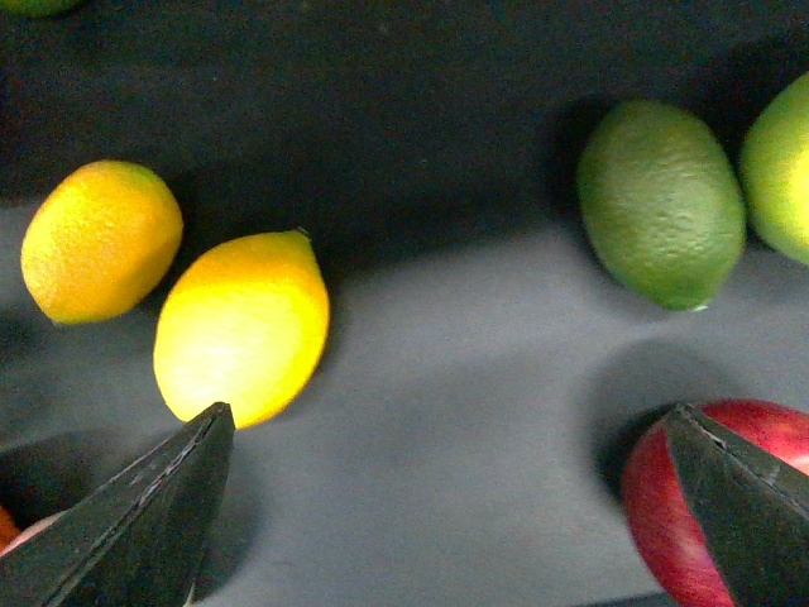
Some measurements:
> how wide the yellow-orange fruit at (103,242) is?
About 0.07 m.
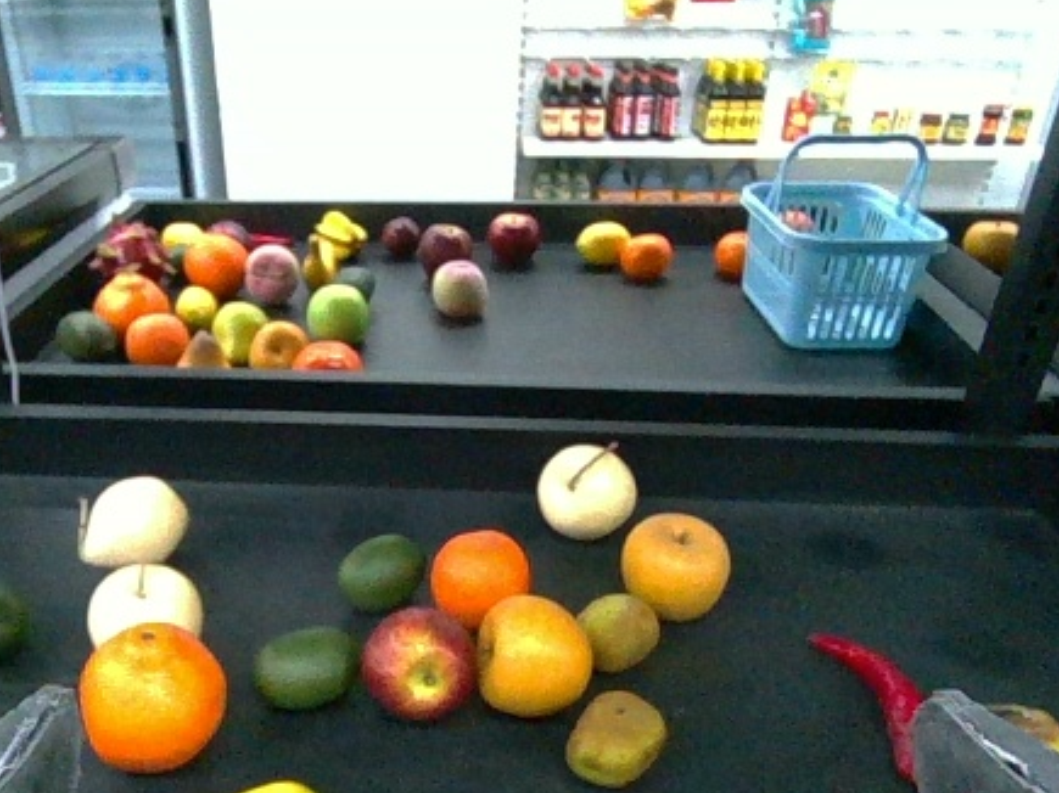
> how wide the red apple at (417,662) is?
About 0.08 m.
